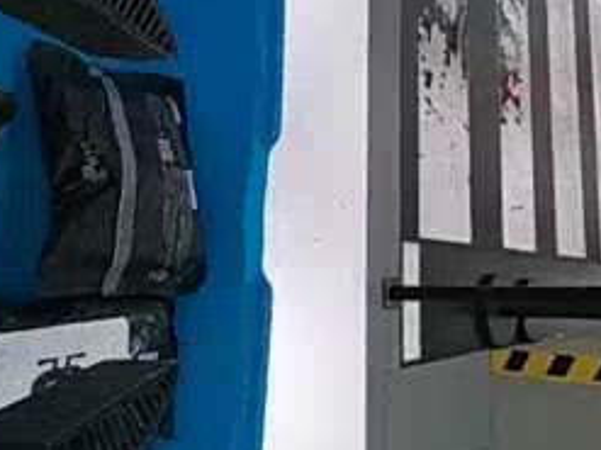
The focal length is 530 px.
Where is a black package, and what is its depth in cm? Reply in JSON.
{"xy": [125, 251], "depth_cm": 26.8}
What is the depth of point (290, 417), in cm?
40.5
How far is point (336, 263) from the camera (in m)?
0.460
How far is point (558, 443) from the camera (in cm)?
214.4
